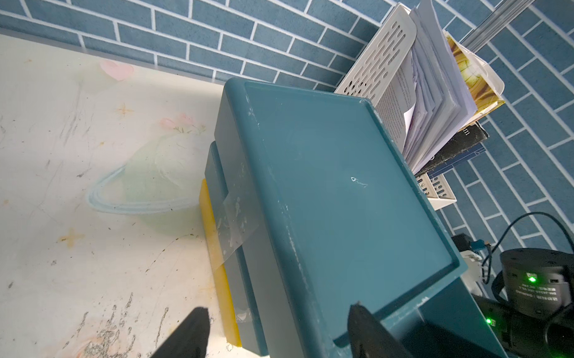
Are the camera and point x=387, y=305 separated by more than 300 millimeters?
no
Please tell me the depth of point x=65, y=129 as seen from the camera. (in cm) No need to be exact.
31 centimeters
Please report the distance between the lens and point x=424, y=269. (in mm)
175 millimeters
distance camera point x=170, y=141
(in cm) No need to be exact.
38 centimeters
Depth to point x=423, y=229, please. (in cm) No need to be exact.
20 centimeters
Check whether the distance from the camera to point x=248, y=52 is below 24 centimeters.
no
